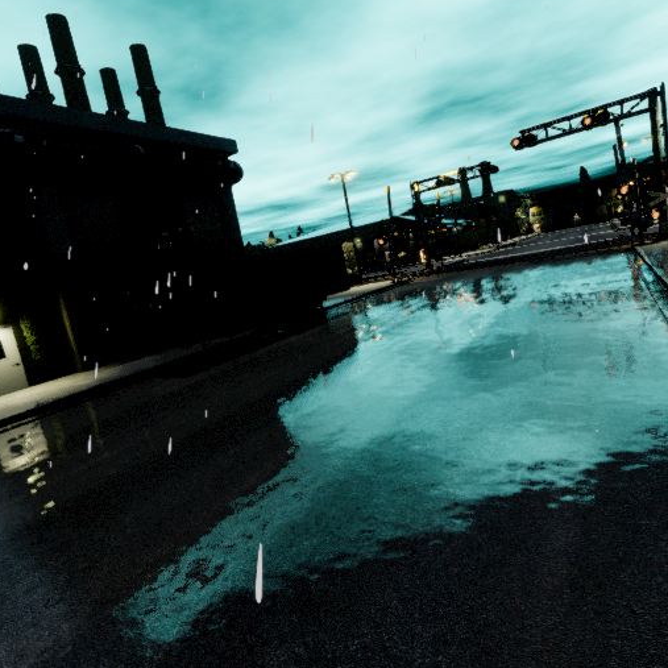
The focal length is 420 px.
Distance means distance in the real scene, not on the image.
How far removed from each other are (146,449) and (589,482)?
7.01m

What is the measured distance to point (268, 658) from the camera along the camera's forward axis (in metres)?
3.13

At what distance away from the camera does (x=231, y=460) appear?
21.8 feet

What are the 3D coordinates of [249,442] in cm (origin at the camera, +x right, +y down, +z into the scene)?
(-144, 184, 726)

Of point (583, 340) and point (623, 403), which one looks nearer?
point (623, 403)

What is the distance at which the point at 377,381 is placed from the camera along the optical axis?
9.30 metres

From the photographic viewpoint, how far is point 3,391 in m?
15.5

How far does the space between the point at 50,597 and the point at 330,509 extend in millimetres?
2904

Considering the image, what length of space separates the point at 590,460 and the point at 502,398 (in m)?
2.26

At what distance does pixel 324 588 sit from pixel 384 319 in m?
14.6

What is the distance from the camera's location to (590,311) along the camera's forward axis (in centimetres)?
1201

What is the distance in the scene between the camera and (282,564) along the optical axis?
4077mm

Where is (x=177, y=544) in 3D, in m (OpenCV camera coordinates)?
(-1.73, 2.33, 4.72)

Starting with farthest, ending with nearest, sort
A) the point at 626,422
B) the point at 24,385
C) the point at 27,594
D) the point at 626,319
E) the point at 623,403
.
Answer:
the point at 24,385 → the point at 626,319 → the point at 623,403 → the point at 626,422 → the point at 27,594

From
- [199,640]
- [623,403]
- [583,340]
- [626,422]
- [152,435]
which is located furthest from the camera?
[583,340]

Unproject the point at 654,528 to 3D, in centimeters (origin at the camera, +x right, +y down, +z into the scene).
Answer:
(272, 165, 364)

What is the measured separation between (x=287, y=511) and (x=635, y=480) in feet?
12.1

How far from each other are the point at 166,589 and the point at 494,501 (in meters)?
3.33

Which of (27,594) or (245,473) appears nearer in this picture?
(27,594)

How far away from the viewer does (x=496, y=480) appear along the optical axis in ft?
15.7

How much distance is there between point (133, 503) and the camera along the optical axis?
19.2 ft

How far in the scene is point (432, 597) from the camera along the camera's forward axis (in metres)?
3.38

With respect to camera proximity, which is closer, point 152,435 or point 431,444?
point 431,444
